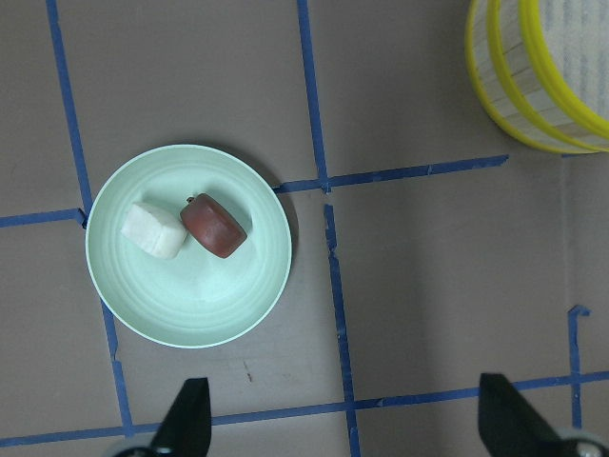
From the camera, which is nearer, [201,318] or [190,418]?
[190,418]

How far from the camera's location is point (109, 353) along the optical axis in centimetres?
47.1

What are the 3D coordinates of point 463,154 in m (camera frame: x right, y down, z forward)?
(0.158, -0.076, 0.444)

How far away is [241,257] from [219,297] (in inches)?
1.90

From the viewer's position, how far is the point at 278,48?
43.2cm

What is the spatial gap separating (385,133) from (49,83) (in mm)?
338

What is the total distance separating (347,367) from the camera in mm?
472

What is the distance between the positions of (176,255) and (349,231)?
17.9cm

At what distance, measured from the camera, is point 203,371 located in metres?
0.474

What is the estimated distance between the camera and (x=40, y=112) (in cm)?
44.1

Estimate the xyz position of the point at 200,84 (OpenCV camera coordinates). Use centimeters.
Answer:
(-10.6, -14.5, 43.7)

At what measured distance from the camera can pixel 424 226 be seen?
453mm

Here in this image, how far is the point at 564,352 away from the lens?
0.468 meters

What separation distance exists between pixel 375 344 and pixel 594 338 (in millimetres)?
232

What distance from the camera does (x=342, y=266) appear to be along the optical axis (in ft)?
1.505

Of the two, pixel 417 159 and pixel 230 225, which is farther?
pixel 417 159

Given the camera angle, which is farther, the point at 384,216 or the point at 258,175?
the point at 384,216

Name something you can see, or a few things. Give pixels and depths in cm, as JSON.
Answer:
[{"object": "white bun", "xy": [152, 228], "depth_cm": 40.5}]
